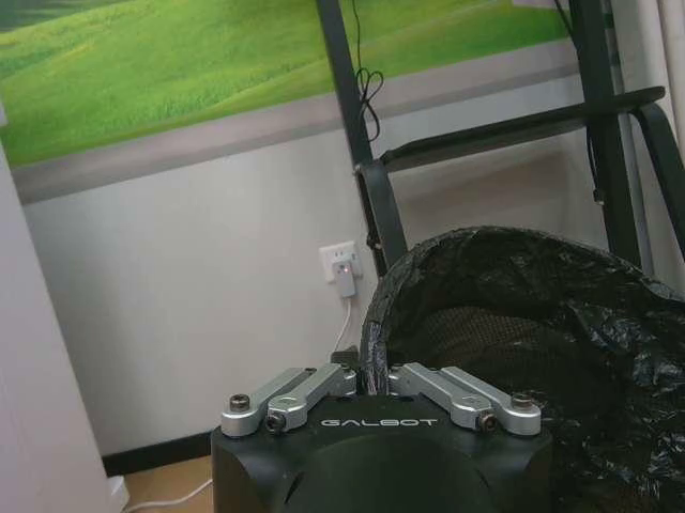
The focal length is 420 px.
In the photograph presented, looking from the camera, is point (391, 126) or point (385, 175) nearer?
point (385, 175)

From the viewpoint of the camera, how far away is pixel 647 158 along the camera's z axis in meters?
0.902

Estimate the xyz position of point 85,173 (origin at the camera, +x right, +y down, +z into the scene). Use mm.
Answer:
(-583, -203, 942)

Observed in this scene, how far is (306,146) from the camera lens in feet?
3.133

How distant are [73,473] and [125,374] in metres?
0.336

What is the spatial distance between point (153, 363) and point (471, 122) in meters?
0.935

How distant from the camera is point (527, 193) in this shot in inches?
38.81

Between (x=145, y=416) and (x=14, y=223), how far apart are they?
21.64 inches

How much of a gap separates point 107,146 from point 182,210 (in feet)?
0.702

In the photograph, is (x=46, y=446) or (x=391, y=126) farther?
(x=391, y=126)

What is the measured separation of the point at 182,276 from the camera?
978mm

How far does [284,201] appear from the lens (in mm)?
967

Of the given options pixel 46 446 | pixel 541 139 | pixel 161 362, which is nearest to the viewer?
pixel 46 446

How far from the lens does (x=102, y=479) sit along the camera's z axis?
75.1cm

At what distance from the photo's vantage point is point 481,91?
0.957 metres

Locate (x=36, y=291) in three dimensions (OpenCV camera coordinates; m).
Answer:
(-0.511, 0.046, 0.696)

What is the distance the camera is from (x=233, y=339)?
99.9 cm

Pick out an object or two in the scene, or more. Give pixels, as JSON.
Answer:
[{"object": "bin", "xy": [535, 332]}]
